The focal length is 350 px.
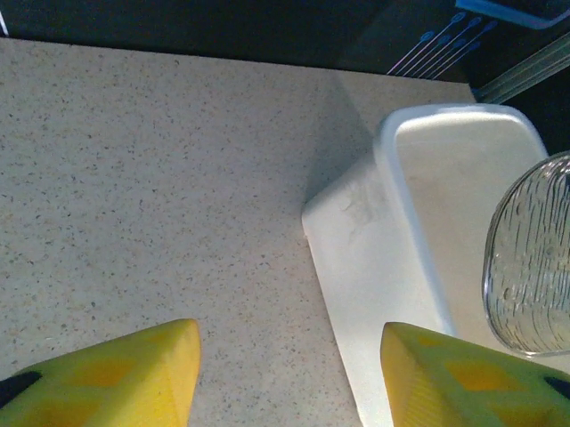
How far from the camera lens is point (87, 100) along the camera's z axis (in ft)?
1.139

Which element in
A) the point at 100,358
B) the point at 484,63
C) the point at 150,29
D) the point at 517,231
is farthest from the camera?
the point at 484,63

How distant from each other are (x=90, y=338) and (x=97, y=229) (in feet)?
0.314

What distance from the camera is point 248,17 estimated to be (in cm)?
38.6

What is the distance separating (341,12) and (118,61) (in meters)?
0.262

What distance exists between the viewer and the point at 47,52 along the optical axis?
0.343 metres

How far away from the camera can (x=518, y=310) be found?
0.251 metres

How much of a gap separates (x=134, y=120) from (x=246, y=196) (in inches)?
5.61

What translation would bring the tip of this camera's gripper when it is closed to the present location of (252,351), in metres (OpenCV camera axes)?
(-0.034, 0.107, 0.258)

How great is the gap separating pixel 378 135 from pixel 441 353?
0.216m

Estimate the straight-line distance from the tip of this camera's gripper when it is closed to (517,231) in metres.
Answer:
0.231

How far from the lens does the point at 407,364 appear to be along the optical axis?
74mm

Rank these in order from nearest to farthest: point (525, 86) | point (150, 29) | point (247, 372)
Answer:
point (247, 372)
point (150, 29)
point (525, 86)

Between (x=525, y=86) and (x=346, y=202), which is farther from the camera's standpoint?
(x=525, y=86)

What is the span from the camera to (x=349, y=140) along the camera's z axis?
1.598 ft

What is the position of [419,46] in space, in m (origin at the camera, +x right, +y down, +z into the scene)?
(0.200, -0.249, 0.513)

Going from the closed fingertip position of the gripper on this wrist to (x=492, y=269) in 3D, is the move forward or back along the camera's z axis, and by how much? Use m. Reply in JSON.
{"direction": "forward", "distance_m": 0.157}

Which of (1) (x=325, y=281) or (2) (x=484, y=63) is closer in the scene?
(1) (x=325, y=281)

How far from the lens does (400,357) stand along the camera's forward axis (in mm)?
79

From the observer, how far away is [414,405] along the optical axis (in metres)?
0.071

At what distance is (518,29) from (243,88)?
44.0 centimetres

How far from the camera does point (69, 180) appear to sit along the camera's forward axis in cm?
32.0

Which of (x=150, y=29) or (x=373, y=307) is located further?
(x=150, y=29)

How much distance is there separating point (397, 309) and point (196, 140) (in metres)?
0.269

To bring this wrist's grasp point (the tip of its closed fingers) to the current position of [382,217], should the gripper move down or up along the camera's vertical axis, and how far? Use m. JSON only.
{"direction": "up", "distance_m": 0.031}

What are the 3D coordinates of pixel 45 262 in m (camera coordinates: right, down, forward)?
(-0.206, 0.043, 0.295)

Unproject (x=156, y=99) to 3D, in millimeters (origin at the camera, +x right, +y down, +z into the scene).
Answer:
(-142, -125, 379)
